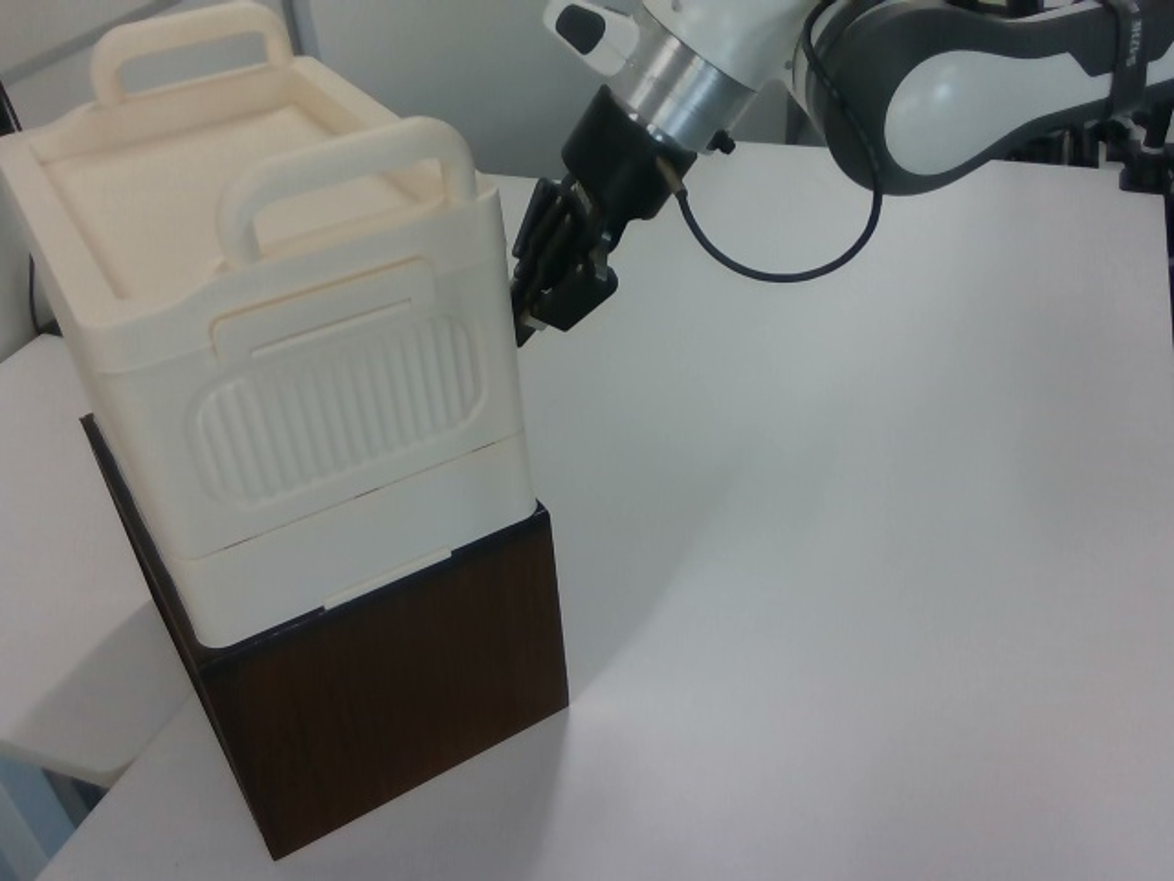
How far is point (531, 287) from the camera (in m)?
0.74
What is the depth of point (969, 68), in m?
0.58
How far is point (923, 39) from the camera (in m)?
0.58
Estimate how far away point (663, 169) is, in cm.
68.9
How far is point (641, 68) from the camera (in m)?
0.66
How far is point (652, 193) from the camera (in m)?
0.70
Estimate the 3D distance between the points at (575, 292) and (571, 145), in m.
0.09
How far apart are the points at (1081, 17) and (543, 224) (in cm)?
33.9
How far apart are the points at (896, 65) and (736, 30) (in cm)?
10.0
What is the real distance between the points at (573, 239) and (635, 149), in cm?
7.3
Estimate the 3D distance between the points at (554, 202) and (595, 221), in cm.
4.8
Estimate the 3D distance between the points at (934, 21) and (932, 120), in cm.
5.1
